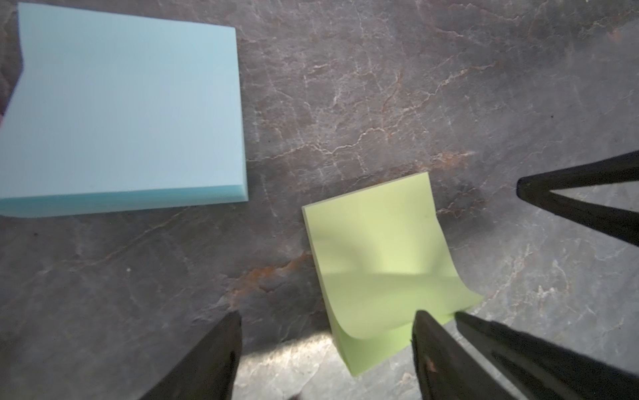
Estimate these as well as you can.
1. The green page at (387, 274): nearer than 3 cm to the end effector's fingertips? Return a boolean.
False
